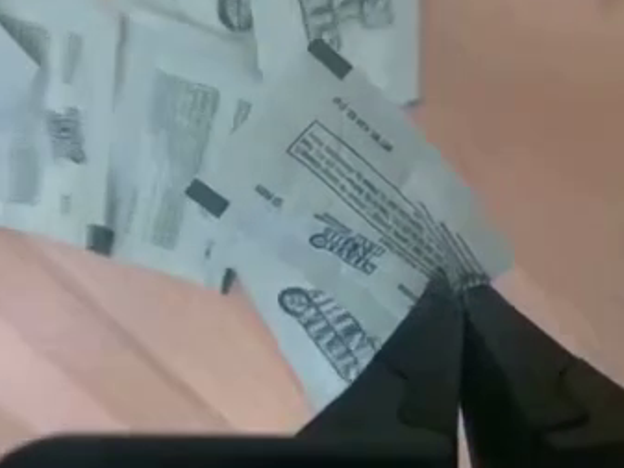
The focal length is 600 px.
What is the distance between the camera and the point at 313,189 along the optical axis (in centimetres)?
14.0

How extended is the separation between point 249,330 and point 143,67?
69 millimetres

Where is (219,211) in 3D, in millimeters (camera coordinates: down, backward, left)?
(-5, -148, 21)

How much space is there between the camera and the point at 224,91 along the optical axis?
0.444 ft

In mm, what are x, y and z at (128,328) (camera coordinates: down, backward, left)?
(24, -166, 47)

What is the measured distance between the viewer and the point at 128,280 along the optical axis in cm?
15.9

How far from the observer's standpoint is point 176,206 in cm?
14.9

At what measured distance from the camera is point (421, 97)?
13.0 centimetres

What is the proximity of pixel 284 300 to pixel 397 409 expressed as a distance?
0.308 ft

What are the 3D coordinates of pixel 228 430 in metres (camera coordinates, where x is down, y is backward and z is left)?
(0.055, -0.176, 0.023)

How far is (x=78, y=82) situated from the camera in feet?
0.455

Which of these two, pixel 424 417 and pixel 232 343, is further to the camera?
pixel 232 343

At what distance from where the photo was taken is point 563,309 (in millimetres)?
148

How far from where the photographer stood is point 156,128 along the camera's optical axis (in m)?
0.141

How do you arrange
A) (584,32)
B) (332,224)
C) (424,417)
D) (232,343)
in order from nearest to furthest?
(424,417) → (584,32) → (332,224) → (232,343)

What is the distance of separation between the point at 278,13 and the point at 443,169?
4.9 centimetres

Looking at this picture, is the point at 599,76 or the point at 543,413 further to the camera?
the point at 599,76

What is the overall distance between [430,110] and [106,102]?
0.235ft

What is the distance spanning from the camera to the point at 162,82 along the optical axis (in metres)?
0.136

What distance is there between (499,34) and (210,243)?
8.2 cm

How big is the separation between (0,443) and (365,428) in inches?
6.45

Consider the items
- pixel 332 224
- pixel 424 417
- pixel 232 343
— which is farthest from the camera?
pixel 232 343

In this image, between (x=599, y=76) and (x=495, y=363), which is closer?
(x=495, y=363)
